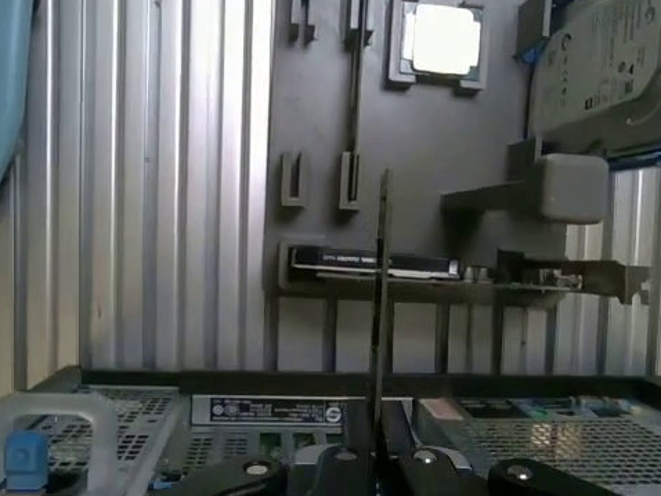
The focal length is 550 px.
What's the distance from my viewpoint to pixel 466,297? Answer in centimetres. 38 centimetres.
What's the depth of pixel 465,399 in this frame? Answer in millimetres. 356 millimetres.
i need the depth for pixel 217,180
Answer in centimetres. 36 centimetres.
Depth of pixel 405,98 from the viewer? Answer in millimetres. 362 millimetres.
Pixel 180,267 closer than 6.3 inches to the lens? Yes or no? No.
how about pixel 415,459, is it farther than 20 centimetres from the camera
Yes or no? No.
